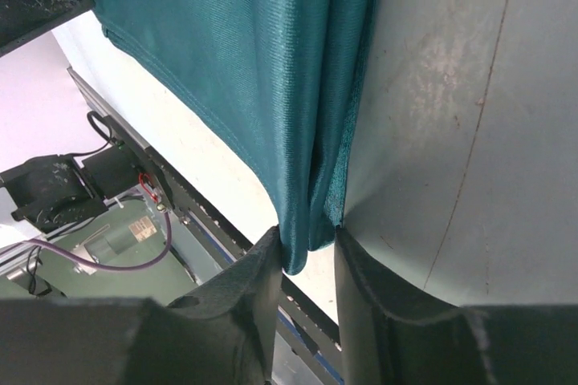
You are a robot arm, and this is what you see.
### How long is a straight line from the fingertips to the cloth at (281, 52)?
A) 5.4 cm
B) 17.9 cm
C) 8.1 cm
D) 12.1 cm
C

